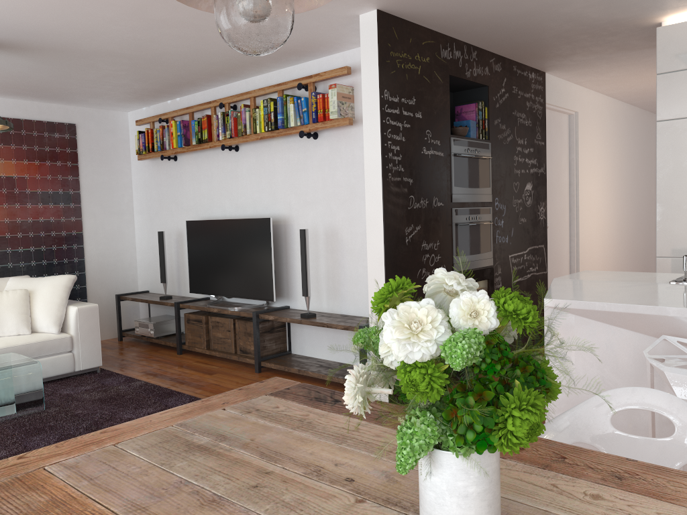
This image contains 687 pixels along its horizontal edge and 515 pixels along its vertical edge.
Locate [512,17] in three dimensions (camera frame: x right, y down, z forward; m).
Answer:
(1.10, -1.55, 3.85)

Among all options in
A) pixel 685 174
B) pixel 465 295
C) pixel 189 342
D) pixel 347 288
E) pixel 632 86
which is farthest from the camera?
pixel 632 86

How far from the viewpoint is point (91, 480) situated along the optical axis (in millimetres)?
1240

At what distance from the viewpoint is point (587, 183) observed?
248 inches

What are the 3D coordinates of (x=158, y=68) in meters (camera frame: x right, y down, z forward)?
(-1.50, -1.53, 4.82)

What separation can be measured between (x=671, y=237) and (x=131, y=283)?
538cm

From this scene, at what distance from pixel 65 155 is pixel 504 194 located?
4.42 m

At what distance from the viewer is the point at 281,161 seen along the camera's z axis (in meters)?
5.06

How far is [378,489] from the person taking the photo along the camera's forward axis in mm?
1156

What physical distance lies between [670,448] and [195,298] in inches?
193

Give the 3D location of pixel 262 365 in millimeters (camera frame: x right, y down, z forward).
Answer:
(-664, 890, 4887)

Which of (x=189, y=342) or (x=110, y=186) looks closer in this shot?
(x=189, y=342)

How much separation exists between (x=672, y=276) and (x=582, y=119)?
359 cm

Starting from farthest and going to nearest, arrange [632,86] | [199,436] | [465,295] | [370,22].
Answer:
[632,86]
[370,22]
[199,436]
[465,295]

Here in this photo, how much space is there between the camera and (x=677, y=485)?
3.70 feet

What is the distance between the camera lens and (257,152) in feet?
17.2

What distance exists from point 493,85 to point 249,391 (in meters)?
3.67

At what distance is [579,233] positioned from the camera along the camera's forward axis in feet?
20.2

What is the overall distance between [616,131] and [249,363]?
501 centimetres

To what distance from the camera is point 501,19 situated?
3885mm

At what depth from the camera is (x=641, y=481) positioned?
3.77 feet

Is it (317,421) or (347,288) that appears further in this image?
(347,288)

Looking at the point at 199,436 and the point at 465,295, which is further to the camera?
the point at 199,436
